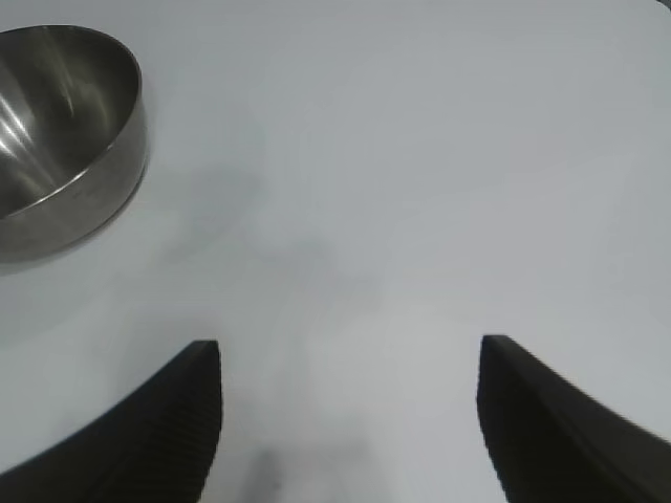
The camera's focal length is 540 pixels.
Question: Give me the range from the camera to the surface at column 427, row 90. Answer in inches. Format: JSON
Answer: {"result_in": 19.8}

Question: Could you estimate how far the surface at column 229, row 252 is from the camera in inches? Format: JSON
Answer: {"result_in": 15.5}

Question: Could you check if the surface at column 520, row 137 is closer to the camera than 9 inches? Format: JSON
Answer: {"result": false}

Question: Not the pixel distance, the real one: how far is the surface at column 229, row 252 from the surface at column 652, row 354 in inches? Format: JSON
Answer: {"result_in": 11.3}

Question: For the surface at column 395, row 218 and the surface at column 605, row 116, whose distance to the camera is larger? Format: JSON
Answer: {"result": "surface at column 605, row 116"}

